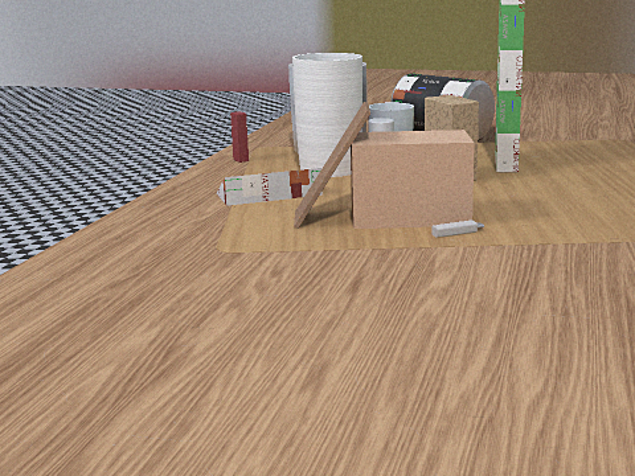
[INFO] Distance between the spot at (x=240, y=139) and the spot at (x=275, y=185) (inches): 6.6 in
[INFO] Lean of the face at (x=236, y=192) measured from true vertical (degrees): 0°
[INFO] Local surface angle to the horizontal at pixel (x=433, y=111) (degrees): 90°
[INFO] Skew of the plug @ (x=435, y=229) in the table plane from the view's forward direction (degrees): 72°
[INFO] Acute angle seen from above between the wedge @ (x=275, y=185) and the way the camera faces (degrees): 73°
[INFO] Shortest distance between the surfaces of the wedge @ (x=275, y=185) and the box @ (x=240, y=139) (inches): 4.7 in
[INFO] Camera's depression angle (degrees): 18°
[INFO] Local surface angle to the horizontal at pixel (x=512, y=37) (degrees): 90°
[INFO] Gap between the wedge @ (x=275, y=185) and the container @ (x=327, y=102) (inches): 1.2 in
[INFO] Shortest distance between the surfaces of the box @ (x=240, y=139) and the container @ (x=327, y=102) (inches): 2.7 in
